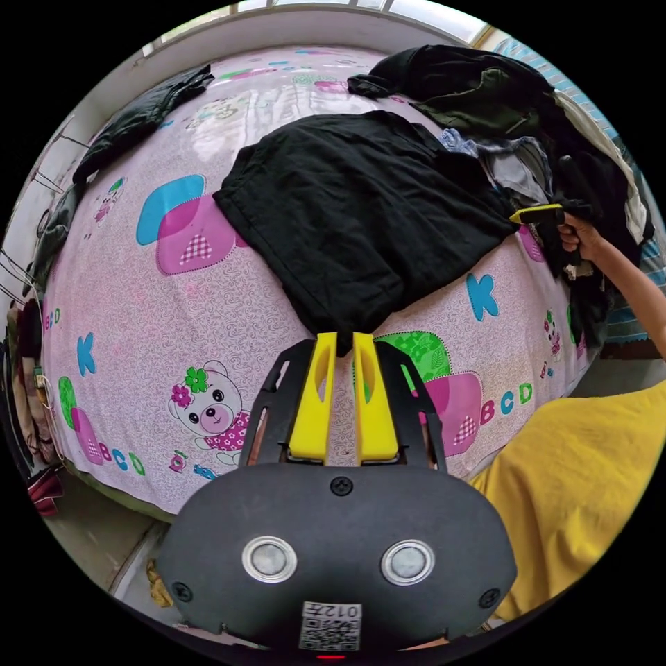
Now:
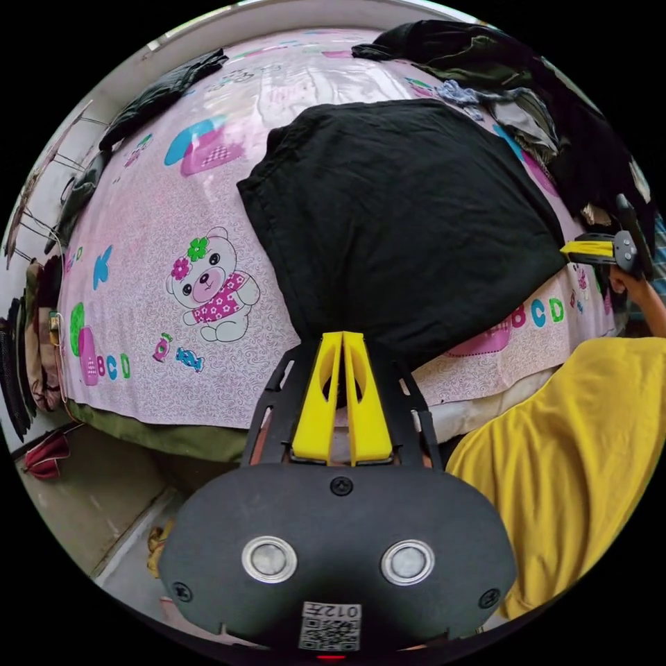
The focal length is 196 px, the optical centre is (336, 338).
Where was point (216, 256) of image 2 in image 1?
[219, 392]
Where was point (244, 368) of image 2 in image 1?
hidden
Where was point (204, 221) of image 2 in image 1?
[197, 348]
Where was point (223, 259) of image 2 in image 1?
[227, 397]
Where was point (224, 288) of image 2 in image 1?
[234, 425]
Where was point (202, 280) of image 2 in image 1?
[208, 413]
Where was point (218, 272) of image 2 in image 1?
[224, 409]
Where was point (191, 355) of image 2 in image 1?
[210, 471]
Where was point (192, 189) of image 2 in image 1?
[174, 297]
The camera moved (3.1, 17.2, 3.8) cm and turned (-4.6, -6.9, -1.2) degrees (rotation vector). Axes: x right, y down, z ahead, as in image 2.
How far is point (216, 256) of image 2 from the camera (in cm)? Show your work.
Match in image 1: (219, 392)
Lens distortion: too large to triangulate
Depth by eye ≈ 23.7 cm
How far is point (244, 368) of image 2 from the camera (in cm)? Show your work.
Match in image 1: hidden, so can't triangulate
Depth by eye ≈ 24.3 cm
